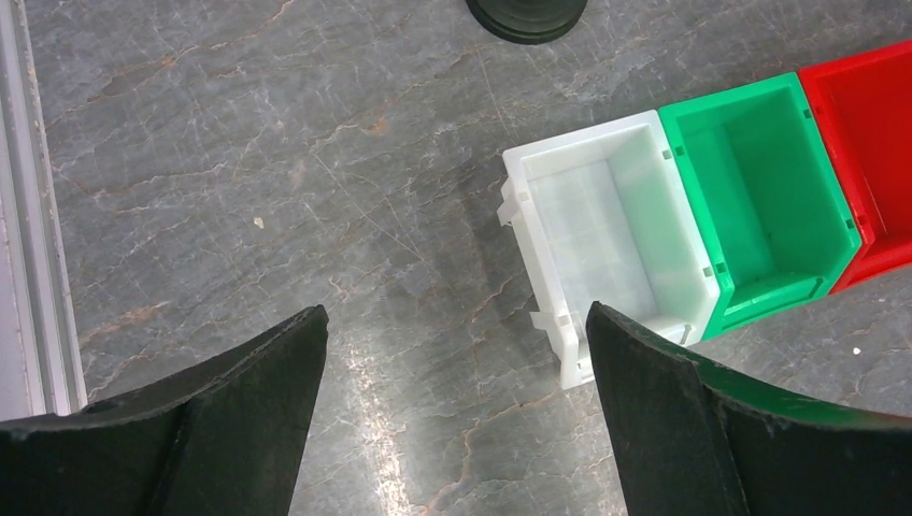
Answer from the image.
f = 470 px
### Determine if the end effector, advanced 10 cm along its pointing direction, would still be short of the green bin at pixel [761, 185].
yes

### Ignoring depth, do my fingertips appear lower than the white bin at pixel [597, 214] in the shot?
yes

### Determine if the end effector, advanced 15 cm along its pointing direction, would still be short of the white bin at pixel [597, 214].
yes

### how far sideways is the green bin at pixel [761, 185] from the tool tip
26.5 cm to the right

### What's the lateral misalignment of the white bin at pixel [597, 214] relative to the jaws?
12.0 cm to the right

